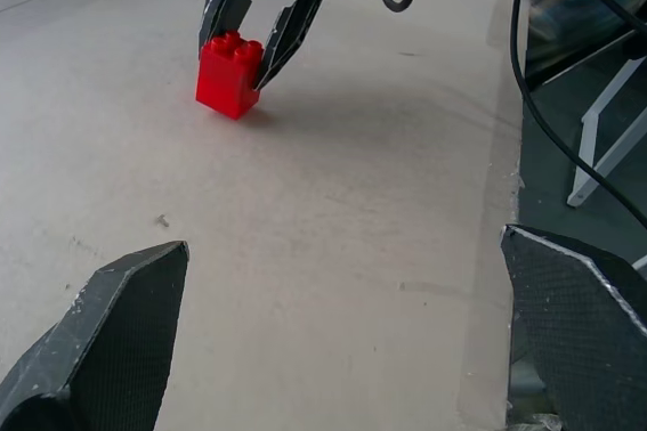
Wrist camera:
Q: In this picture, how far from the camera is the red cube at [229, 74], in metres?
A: roughly 0.254m
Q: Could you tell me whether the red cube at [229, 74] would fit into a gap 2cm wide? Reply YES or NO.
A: NO
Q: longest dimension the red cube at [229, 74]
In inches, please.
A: roughly 1.9in
